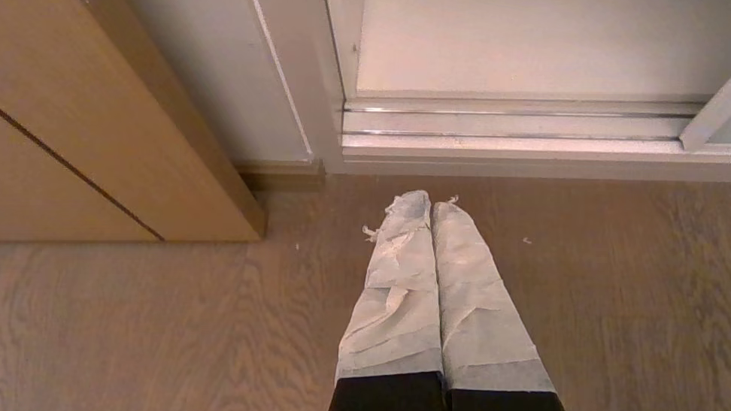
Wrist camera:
Find the floor and give the pixel. -> 123,346
